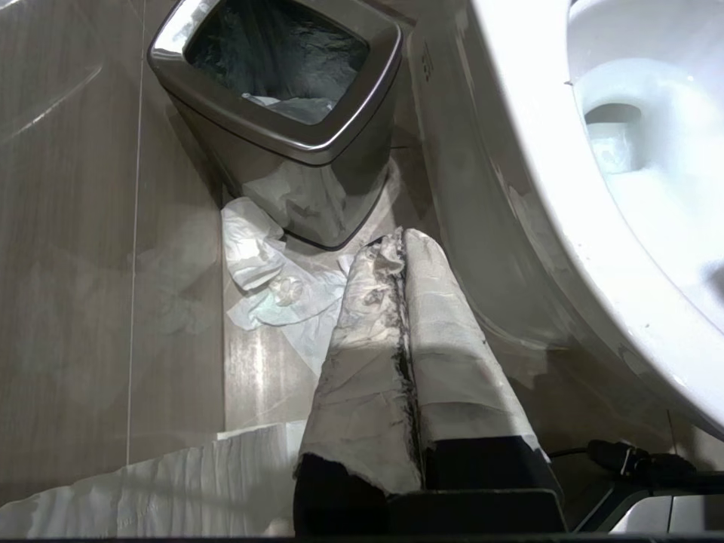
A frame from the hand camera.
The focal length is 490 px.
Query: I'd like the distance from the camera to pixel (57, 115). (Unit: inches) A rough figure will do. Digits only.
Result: 14
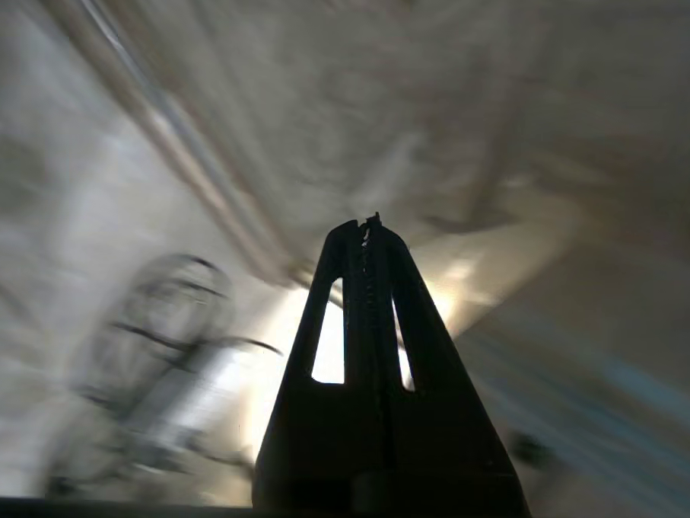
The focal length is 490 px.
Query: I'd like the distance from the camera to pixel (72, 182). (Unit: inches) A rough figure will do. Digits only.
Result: 18
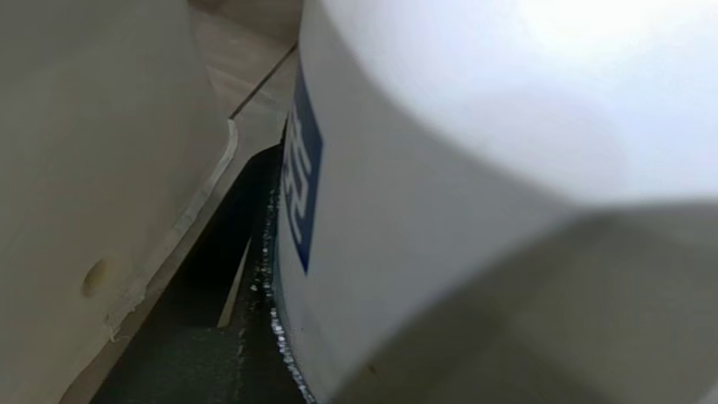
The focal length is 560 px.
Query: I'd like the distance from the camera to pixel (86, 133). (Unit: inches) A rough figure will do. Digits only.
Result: 7
